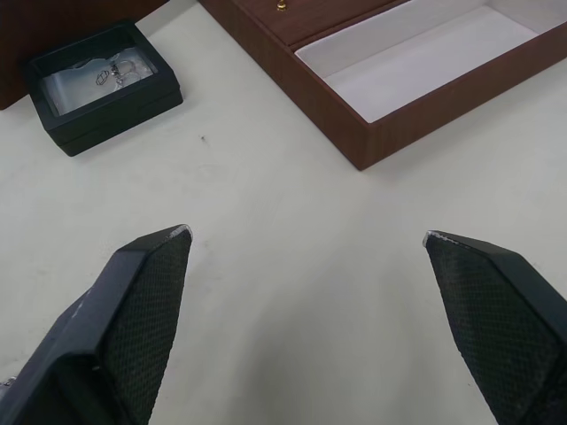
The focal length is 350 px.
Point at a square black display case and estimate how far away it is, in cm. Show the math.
Pixel: (77, 130)
Opposite edges: (38, 114), (159, 55)
Size in the image = sqrt((159 - 38)**2 + (114 - 55)**2) = 135 px
True size ~ 6.8 cm
Depth = focal length * true size / size in the image = 350 * 6.8 / 135 = 17.6 cm
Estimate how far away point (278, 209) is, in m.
0.15
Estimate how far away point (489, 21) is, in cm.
21.3
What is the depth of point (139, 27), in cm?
23.5
